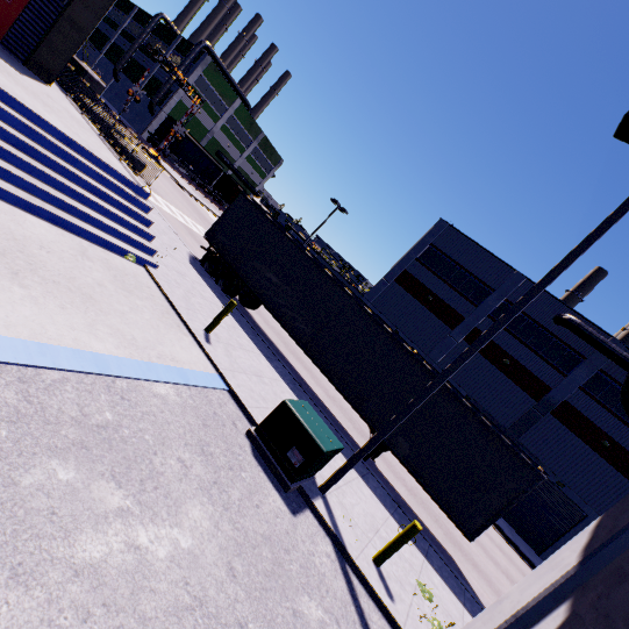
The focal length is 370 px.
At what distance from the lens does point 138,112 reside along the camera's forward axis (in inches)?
2175

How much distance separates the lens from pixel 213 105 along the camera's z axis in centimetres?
5775

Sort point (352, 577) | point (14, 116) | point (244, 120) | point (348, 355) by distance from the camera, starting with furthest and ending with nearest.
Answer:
point (244, 120), point (348, 355), point (14, 116), point (352, 577)

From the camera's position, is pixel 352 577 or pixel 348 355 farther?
pixel 348 355

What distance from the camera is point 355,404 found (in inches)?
500

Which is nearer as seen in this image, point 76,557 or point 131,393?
point 76,557

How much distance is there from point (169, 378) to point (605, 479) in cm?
3159

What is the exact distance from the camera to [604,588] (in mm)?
5396

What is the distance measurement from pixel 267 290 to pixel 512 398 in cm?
2379

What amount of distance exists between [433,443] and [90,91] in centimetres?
2043

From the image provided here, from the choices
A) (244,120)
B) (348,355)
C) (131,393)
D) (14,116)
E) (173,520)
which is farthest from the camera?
(244,120)

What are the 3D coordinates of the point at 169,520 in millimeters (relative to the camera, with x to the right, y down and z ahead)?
(-1832, 2593, 4535)

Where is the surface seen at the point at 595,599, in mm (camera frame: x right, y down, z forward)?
(3869, 3941, 5330)

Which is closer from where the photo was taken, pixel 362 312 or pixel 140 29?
pixel 362 312

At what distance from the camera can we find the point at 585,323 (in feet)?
96.3

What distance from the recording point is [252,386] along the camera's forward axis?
32.5ft

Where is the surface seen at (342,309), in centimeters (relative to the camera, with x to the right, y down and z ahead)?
(99, -15, 1373)

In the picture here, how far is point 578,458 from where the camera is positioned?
27.4 metres

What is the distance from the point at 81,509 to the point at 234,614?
2140 mm

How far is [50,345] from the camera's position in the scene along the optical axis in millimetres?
5222

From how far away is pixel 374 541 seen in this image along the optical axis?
8297 millimetres

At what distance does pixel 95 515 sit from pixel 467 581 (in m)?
12.4

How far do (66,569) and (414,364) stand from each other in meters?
10.7
